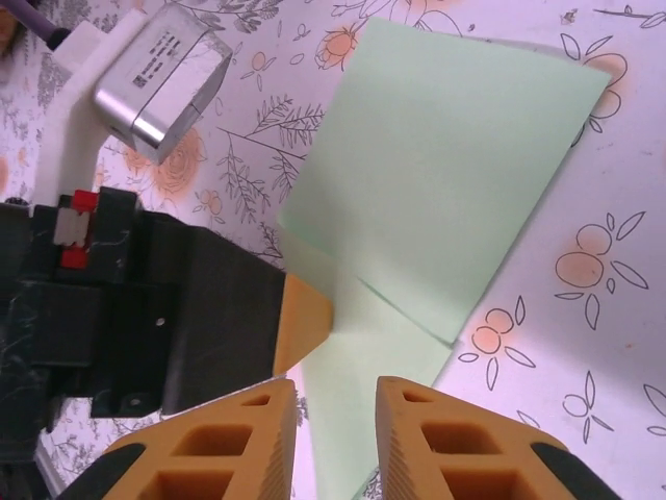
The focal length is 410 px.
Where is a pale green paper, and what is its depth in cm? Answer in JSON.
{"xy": [447, 132], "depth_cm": 15.2}
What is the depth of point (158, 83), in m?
0.125
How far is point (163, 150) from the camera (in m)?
0.136
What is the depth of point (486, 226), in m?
0.143
